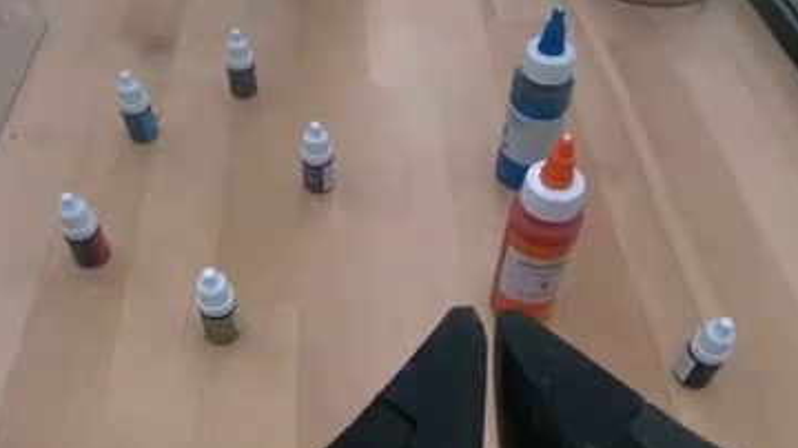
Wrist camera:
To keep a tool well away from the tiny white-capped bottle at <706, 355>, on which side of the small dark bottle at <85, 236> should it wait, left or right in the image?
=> left
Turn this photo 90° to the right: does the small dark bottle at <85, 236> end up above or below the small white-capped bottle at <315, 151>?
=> above
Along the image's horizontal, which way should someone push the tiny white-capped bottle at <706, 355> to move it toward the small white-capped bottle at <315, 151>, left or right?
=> left
